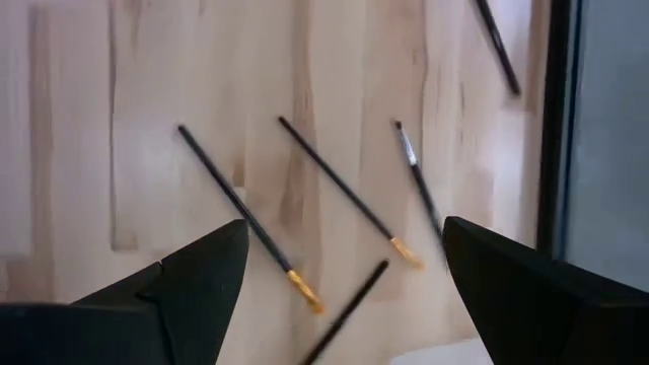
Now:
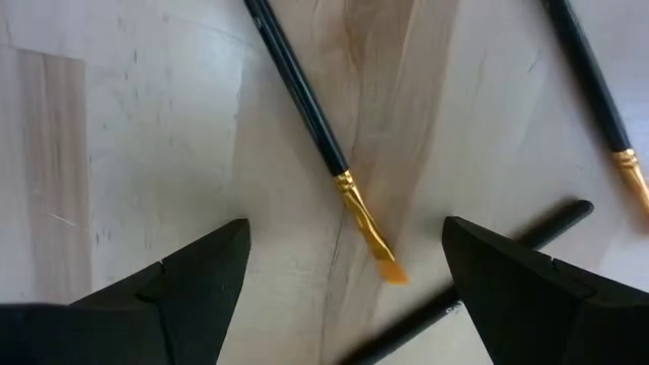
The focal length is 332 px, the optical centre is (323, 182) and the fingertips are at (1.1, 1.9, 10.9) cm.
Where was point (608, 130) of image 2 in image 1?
[384, 232]
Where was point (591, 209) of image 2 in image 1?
[389, 263]
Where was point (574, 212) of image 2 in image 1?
[384, 265]
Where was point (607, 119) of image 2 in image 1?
[383, 229]
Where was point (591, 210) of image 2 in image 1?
[389, 263]
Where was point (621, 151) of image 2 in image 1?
[391, 239]
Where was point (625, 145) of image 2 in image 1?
[392, 236]
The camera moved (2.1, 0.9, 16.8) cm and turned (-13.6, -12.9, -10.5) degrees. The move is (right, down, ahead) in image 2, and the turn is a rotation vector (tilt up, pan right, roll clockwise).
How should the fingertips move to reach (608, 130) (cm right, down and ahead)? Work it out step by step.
In image 1: (384, 232)
Lens distortion: small
Without the rotation = (384, 232) rotated by (13.6, 12.9, 10.5) degrees = (461, 172)
Disparity in x = 461 - 608 = -147 px
Pixels from centre = 461 - 323 = 138 px
Depth = (focal length * move right - pixels from centre * move ahead) / disparity = (332 * 2.1 - 138 * 16.8) / (-147) = (697.2 - 2318.4) / (-147) = -1621.2 / (-147) = 11.0 cm
Right of the camera ≈ 9.6 cm
Down from the camera ≈ -1.8 cm
Offset = (right, down, depth) - fingertips = (9.6, -1.8, 11.0) - (1.1, 1.9, 10.9) = (8.5, -3.7, 0.1) cm
Between the fingers? no
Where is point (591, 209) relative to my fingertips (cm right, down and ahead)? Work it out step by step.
In image 1: (389, 263)
Lens distortion: small
Without the rotation = (389, 263) rotated by (13.6, 12.9, 10.5) degrees = (458, 203)
Disparity in x = 458 - 591 = -133 px
Pixels from centre = 458 - 323 = 135 px
Depth = (focal length * move right - pixels from centre * move ahead) / disparity = (332 * 2.1 - 135 * 16.8) / (-133) = (697.2 - 2268) / (-133) = -1570.8 / (-133) = 11.8 cm
Right of the camera ≈ 9.7 cm
Down from the camera ≈ 1.0 cm
Offset = (right, down, depth) - fingertips = (9.7, 1.0, 11.8) - (1.1, 1.9, 10.9) = (8.6, -0.9, 0.9) cm
Between the fingers? no
